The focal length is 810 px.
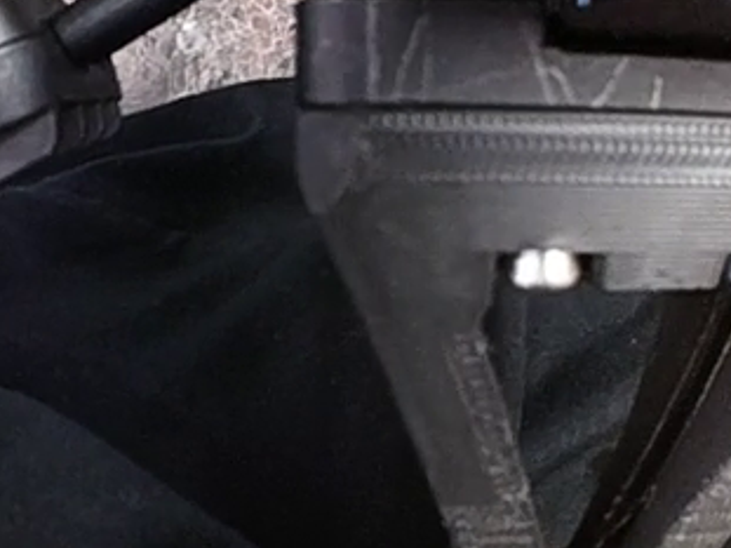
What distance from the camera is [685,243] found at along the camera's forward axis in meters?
0.066

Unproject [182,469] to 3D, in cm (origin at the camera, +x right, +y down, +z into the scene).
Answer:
(-3.4, 3.7, 14.6)

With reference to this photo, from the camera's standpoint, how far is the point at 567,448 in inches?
5.47

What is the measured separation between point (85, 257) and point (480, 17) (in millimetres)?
121

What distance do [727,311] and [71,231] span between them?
0.125 m

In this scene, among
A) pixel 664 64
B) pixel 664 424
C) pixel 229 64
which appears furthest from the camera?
pixel 229 64

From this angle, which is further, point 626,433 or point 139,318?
point 139,318

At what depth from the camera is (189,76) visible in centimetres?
22.6

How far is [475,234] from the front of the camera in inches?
2.52

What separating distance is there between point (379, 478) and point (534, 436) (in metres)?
0.028

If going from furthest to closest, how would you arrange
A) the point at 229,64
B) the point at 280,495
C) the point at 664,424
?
the point at 229,64, the point at 280,495, the point at 664,424

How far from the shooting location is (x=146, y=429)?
0.148 metres

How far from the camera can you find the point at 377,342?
70 millimetres

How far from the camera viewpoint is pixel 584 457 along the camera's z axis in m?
0.139

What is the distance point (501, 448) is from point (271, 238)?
0.297ft

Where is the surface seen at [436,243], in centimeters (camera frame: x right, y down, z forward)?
(0.6, -0.2, 6.4)

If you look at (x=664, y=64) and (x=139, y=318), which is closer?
(x=664, y=64)

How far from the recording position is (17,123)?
0.067 metres

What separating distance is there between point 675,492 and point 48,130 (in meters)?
0.078

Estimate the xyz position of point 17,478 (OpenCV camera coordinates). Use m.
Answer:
(-0.064, 0.039, 0.138)

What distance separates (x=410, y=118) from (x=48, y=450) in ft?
0.366

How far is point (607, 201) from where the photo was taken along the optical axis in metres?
0.063

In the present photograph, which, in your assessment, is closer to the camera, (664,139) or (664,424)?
(664,139)
